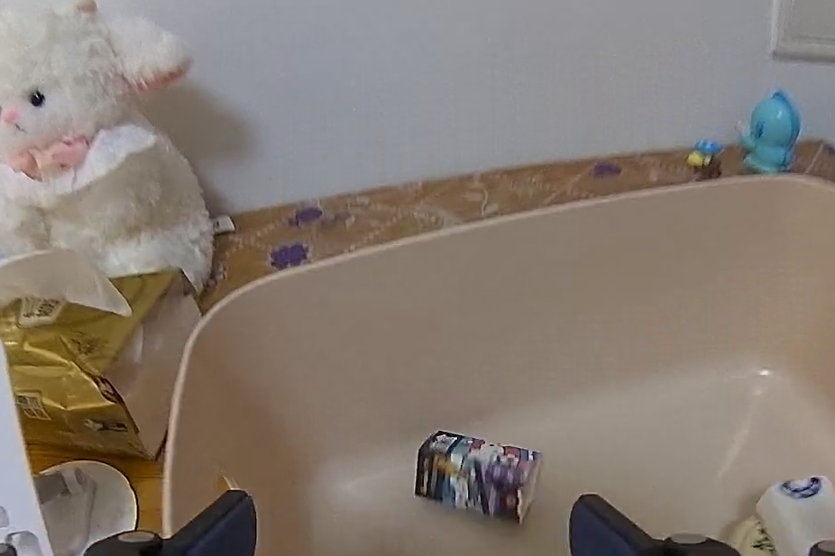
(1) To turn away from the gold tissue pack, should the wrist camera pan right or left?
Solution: right
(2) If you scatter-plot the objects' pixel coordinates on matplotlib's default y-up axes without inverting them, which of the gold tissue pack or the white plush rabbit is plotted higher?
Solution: the gold tissue pack
